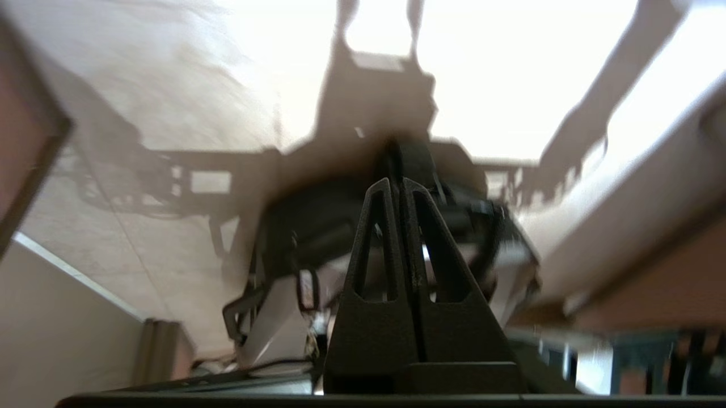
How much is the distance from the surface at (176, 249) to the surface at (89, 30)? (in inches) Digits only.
18.8
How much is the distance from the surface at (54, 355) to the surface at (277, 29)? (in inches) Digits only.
30.9
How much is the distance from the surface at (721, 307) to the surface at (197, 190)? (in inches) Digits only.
52.1
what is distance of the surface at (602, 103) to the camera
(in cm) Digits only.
66.0
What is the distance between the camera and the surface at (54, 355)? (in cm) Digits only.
74.4
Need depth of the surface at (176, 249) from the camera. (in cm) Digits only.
80.8
